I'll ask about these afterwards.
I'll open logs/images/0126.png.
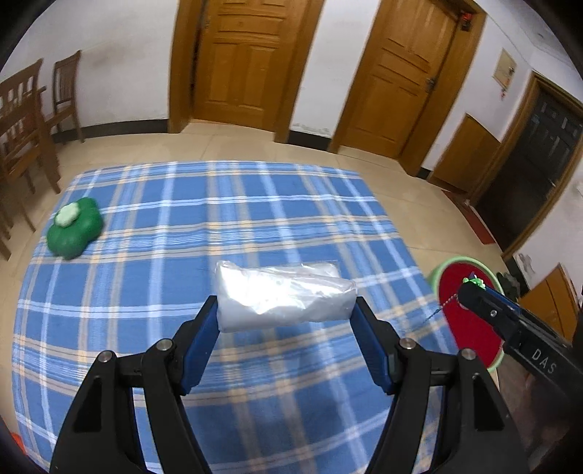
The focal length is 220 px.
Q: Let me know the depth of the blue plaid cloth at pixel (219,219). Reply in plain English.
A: Approximately 270 millimeters.
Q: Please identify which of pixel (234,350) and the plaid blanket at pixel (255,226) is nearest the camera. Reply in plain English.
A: Pixel (234,350) is nearer the lens.
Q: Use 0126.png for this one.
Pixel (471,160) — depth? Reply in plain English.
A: Around 1726 millimeters.
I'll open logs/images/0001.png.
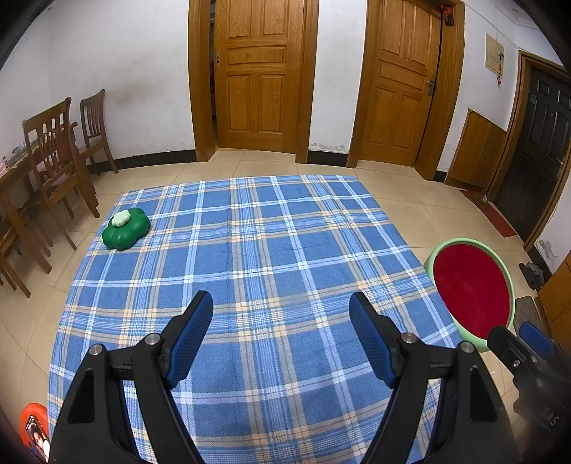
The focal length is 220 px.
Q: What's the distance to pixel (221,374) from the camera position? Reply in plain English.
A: Looks like 181 millimeters.
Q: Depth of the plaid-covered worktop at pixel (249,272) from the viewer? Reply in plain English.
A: I'd estimate 280 millimeters.
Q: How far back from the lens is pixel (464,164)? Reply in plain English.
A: Looks like 1653 millimeters.
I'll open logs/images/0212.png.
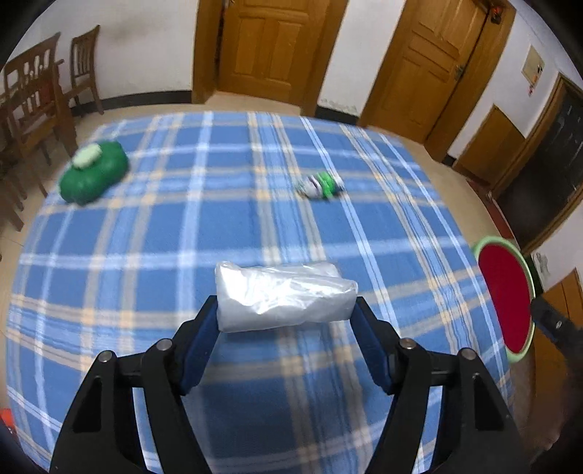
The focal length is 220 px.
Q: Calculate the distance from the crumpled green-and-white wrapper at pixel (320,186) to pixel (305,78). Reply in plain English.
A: Roughly 1758 millimeters in a straight line.
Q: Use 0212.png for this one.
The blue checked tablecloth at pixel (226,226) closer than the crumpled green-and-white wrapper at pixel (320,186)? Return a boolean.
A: true
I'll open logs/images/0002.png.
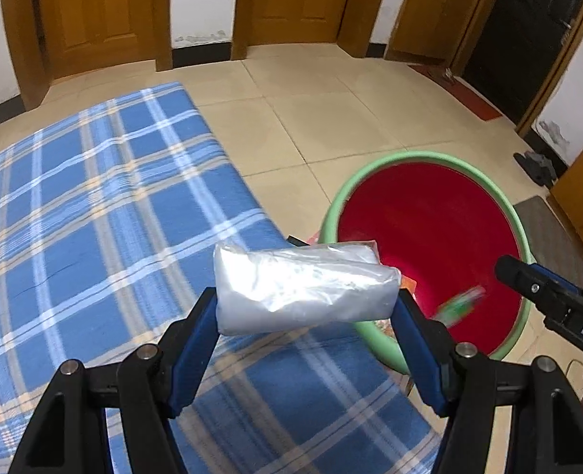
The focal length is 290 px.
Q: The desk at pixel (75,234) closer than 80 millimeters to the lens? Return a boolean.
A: false
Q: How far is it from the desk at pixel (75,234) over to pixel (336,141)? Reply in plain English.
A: approx 1137 millimeters
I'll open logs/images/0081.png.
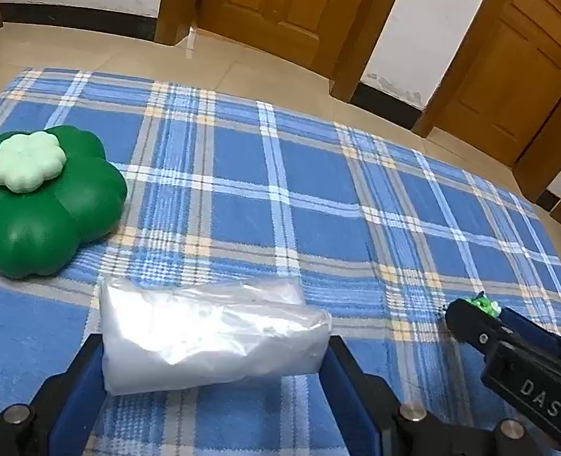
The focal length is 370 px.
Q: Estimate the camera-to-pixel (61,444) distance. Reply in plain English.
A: It's 60 millimeters away.
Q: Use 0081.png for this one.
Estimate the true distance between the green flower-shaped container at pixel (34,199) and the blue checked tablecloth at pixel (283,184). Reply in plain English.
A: It comes to 148 millimeters.
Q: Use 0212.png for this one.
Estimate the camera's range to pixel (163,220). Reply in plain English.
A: Pixel (163,220) sits about 175 millimeters away.
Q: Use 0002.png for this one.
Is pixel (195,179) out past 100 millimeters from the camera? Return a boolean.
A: true
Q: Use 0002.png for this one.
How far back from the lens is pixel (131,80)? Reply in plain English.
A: Looks like 1299 millimeters.
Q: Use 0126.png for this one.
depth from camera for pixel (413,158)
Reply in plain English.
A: Approximately 1894 millimeters.
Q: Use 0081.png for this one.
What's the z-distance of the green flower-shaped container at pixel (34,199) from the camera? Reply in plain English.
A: It's 133 millimeters away.
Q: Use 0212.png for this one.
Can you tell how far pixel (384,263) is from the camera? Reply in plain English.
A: Depth: 192 millimeters.
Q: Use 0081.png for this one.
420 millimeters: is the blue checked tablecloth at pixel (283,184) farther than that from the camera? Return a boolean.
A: false
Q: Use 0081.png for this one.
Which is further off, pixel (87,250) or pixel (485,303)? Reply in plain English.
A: Pixel (485,303), I'd say.
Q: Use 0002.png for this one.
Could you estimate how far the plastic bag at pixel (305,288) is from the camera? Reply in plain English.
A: The plastic bag at pixel (305,288) sits about 106 millimeters away.
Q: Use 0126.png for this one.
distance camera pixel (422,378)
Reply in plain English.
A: It's about 54 millimeters away.
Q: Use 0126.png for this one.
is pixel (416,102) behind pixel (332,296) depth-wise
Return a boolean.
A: true
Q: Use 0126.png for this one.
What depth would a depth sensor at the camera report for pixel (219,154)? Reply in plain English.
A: Maybe 1405 millimeters.
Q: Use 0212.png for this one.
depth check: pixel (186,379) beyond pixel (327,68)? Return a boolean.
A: false
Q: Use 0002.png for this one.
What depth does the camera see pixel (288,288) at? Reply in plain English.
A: Estimated at 106 millimeters.
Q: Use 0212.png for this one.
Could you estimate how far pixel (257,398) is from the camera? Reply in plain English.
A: It's about 115 millimeters away.
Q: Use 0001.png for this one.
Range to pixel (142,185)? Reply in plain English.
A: 1547 millimeters.
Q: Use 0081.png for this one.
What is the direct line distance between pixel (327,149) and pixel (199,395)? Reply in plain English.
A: Roughly 206 millimeters.
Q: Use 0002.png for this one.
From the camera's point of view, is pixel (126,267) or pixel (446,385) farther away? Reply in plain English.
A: Pixel (126,267) is further.
